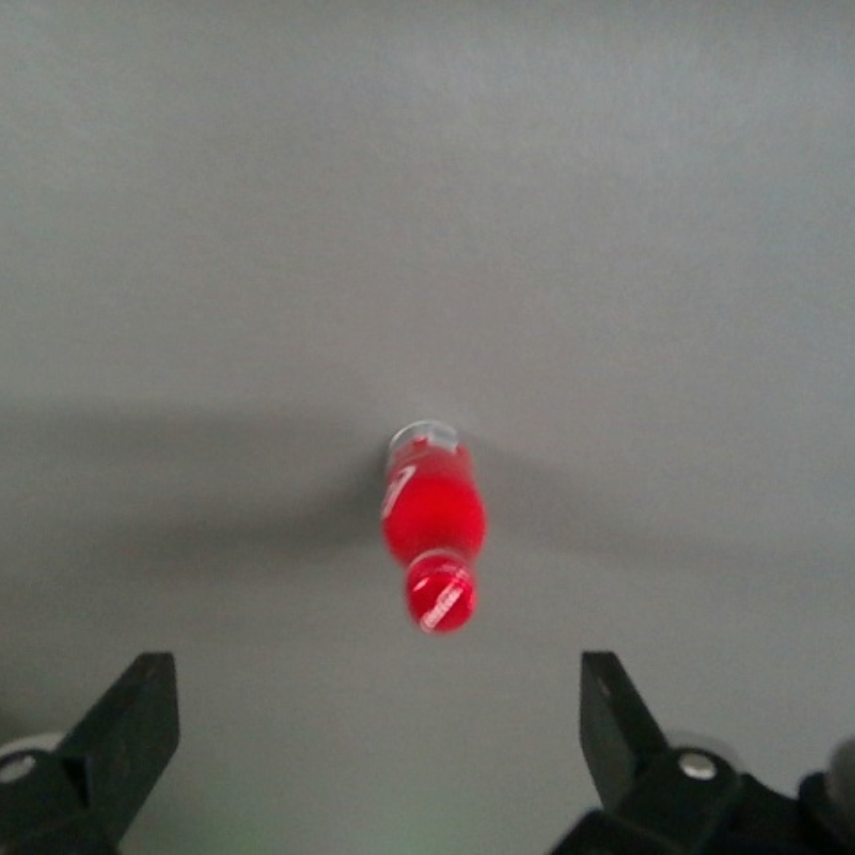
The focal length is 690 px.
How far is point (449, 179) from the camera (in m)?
0.387
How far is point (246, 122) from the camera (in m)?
0.376
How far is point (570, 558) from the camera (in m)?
0.450
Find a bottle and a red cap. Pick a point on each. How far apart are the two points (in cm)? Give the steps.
Bottle: at (431, 506), depth ≈ 30.0 cm
Red cap: at (439, 578), depth ≈ 25.3 cm
Offset across the image ≈ 2.1 cm
Depth offset = 30.0 - 25.3 = 4.7 cm
Distance = √(offset across the image² + depth offset²) = √(2.1² + 4.7²) = 5.1 cm
